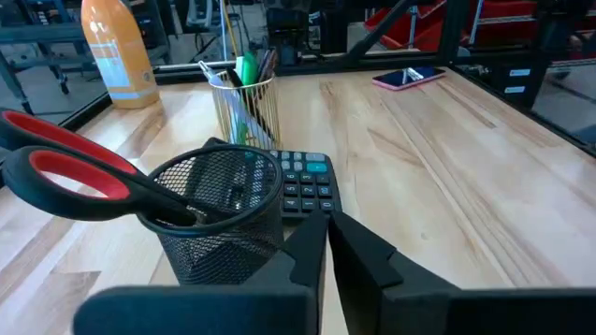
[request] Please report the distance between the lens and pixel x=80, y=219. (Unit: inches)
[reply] 4.5
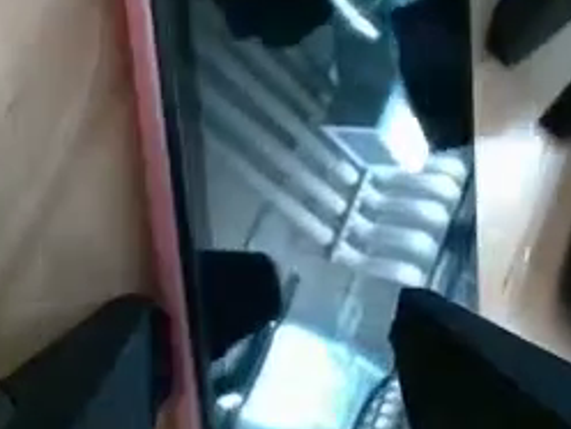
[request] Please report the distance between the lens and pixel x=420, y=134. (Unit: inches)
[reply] 5.1
